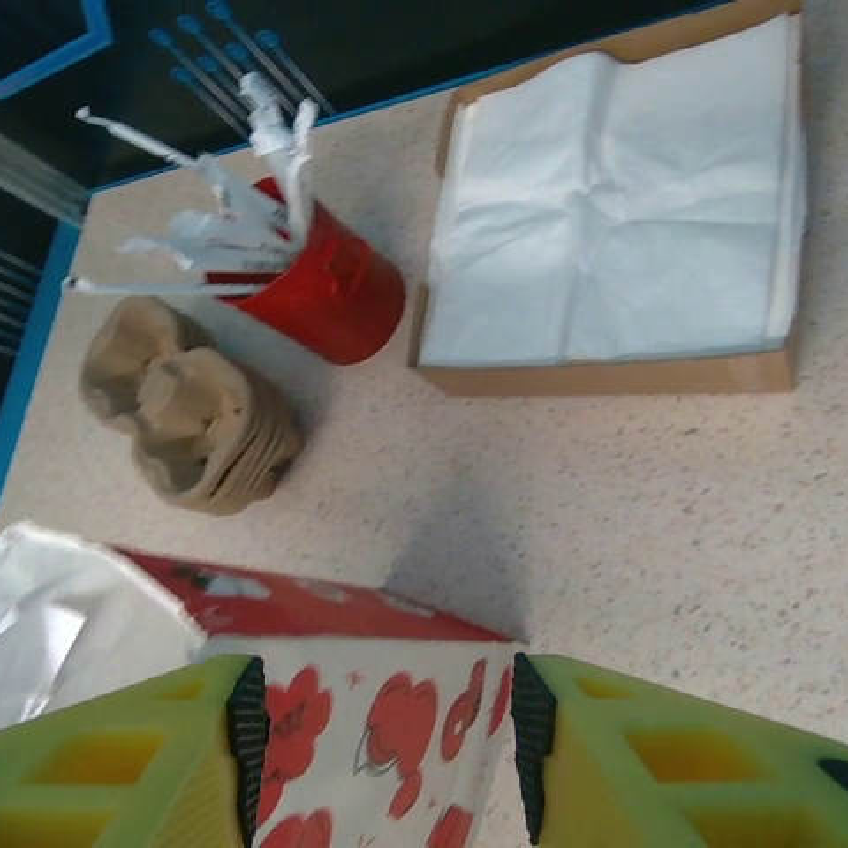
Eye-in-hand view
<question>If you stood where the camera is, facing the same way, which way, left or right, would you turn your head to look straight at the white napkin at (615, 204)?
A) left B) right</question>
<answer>B</answer>
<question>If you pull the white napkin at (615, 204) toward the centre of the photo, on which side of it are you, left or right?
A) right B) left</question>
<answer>B</answer>
